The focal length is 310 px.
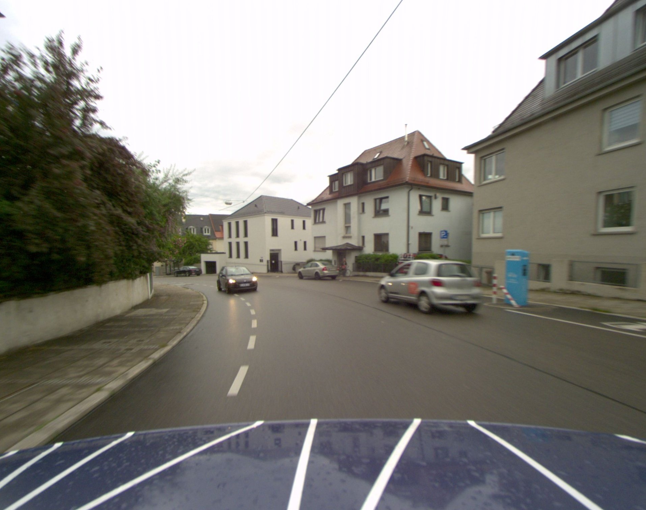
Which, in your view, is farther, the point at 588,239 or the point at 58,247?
the point at 588,239

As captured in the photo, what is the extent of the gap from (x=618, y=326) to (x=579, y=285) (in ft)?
15.9

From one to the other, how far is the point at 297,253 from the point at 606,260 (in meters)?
33.9

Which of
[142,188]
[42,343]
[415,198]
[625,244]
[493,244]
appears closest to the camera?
[42,343]

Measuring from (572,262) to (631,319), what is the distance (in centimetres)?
455

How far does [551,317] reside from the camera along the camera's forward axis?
855 cm

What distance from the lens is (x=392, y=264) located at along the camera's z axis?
23729mm

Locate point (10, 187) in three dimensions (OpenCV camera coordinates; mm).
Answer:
(-5471, -1175, 5234)

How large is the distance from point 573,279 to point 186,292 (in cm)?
1957

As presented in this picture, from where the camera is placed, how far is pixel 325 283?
69.4 feet

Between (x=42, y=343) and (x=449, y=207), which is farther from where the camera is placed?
(x=449, y=207)

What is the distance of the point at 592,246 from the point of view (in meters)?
12.1

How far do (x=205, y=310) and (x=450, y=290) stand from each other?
27.3 feet

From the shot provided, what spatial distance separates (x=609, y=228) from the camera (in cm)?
1218

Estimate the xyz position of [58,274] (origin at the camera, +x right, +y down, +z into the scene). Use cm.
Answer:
(-548, 41, 616)

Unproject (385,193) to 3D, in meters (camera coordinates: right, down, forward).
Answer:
(5.10, -5.05, 25.48)

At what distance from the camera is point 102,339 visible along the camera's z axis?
6.69 m

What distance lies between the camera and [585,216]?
40.5 feet

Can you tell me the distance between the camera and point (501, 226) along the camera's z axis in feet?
55.0

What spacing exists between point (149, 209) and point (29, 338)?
12.5 feet

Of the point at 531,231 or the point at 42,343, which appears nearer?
the point at 42,343

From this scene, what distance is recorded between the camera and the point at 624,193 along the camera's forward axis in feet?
36.7

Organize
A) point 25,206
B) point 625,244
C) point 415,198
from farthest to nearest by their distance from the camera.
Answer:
1. point 415,198
2. point 625,244
3. point 25,206
